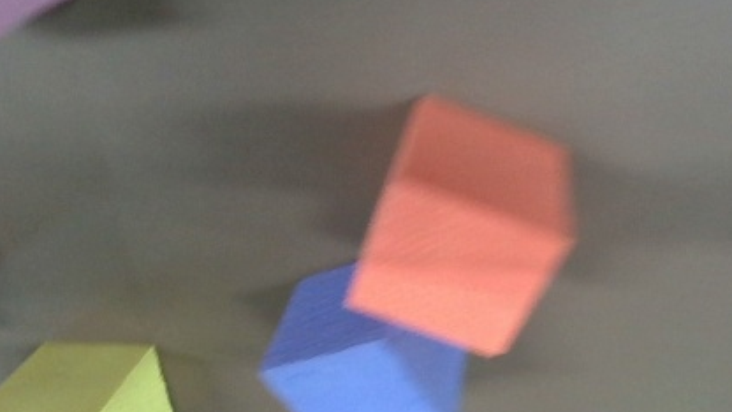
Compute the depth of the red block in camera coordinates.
22.3 cm
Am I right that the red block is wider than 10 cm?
No
